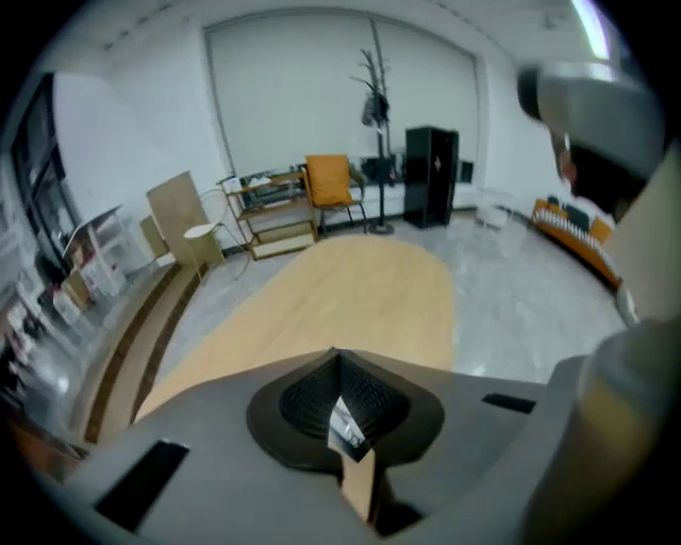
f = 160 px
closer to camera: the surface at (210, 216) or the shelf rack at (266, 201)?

The surface at (210, 216).

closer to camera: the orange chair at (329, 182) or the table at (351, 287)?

The table.

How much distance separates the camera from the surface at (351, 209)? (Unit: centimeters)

180.1 cm.

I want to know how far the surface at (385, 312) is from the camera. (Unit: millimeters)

360 mm.

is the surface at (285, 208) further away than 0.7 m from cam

Yep.

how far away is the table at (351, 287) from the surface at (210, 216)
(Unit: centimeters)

181.4 cm.

